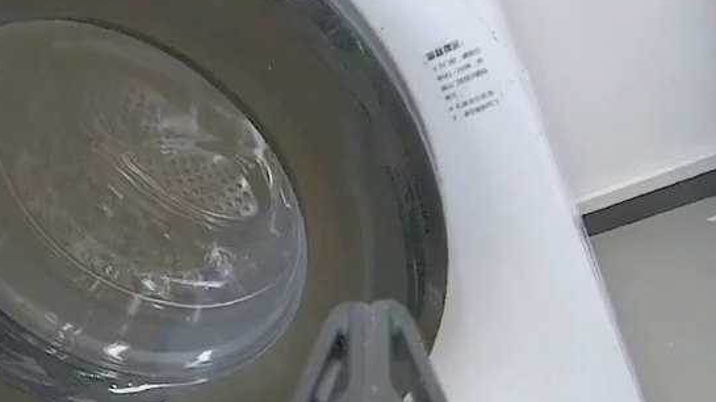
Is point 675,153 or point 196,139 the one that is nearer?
point 196,139

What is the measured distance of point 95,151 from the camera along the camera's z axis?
498 mm

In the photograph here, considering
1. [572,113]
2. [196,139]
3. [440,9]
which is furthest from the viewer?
[572,113]

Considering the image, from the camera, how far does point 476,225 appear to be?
17.21 inches

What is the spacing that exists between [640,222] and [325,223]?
72.0 cm

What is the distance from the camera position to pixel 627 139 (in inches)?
36.23

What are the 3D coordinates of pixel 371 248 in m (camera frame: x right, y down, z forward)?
(0.008, 0.031, 0.420)

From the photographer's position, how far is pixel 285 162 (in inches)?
16.25

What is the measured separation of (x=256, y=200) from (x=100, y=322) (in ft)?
0.656

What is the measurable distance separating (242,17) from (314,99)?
0.057 m

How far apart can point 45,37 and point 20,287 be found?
22.8 cm

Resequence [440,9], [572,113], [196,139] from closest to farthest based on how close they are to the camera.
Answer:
[440,9] < [196,139] < [572,113]

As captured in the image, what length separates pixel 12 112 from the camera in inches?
19.00

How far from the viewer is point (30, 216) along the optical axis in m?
0.530

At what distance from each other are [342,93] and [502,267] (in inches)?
6.78

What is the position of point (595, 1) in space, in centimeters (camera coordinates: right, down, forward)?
(29.6, -24.6, 84.2)

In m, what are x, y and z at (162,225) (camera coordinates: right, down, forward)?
(-0.159, 0.020, 0.526)

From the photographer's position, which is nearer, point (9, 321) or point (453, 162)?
point (453, 162)

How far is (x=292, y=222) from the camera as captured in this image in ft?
1.625

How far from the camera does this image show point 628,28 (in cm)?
85.2

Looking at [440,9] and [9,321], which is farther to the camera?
[9,321]

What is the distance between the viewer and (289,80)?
0.377 metres

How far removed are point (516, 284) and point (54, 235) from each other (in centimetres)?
37.7
